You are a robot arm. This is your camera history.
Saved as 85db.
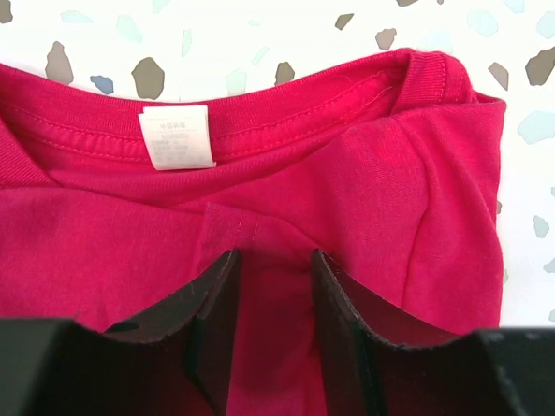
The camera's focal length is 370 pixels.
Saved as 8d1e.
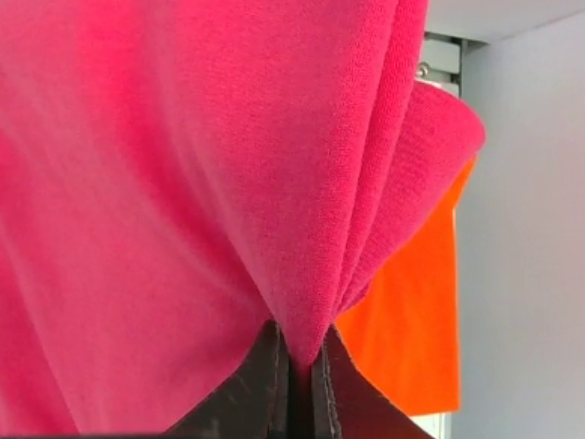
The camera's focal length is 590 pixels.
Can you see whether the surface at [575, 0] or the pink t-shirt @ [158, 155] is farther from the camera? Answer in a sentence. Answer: I think the surface at [575, 0].
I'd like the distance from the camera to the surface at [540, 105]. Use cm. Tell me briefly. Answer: Roughly 41 centimetres.
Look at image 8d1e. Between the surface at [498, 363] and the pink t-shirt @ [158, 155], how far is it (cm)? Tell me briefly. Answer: Around 35 centimetres.
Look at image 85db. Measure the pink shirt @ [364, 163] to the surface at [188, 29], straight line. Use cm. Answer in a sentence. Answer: My estimate is 10 centimetres.
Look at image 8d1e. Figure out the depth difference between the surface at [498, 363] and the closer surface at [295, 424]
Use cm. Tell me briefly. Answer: Close to 34 centimetres.
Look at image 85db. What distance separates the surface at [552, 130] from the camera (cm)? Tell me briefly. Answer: Depth: 17 centimetres.
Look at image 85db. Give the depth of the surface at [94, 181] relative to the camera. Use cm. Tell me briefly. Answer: 15 centimetres or so.
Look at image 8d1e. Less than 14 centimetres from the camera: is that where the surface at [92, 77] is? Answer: no
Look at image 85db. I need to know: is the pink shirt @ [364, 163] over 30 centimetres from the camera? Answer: no
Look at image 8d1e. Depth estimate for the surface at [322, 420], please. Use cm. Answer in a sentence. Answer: It's about 8 centimetres away.
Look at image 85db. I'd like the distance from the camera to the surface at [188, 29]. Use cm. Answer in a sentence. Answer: It's roughly 17 centimetres from the lens.
